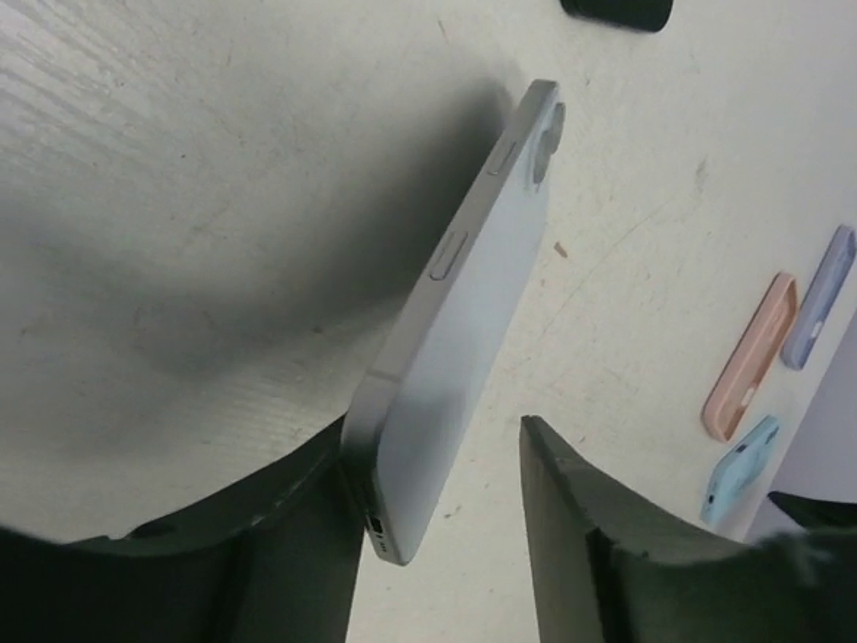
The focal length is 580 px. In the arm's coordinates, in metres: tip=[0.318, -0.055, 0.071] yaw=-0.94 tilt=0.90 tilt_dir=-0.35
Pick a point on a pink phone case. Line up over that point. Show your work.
Pink phone case: at (758, 347)
Where the gripper would land: (439, 420)
Offset right in the picture ≈ 0.415 m
Offset up in the picture ≈ -0.121 m, ignoring height (the point only appears above the landing spot because of the viewpoint)
Picture right, in the arm's axes = (cos(yaw), sin(yaw)) = (cos(-0.94), sin(-0.94)) = (0.590, -0.808)
Picture up, in the arm's axes = (-sin(yaw), cos(yaw)) = (0.808, 0.590)
Move = offset right × picture right + offset up × picture up = 0.415 × (0.590, -0.808) + (-0.121) × (0.808, 0.590) = (0.147, -0.407) m
Target = tip + move = (0.318, -0.055) + (0.147, -0.407) = (0.465, -0.462) m
Length of the move = √(0.147² + (-0.407)²) = 0.433 m
Lined up before moving (within 0.02 m)? 0.433 ≥ 0.02, so no
